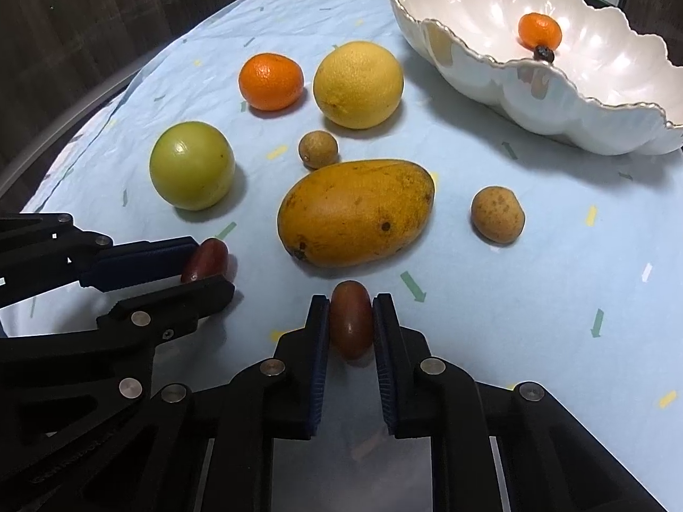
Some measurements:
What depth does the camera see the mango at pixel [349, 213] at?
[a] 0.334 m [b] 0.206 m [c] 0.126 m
c
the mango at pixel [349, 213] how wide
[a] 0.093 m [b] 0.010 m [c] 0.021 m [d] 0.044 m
d
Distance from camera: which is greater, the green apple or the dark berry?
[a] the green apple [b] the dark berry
b
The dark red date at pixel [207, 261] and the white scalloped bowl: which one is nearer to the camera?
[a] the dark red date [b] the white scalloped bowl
a
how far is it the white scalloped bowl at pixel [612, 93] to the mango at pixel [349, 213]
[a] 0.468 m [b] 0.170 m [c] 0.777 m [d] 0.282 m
d
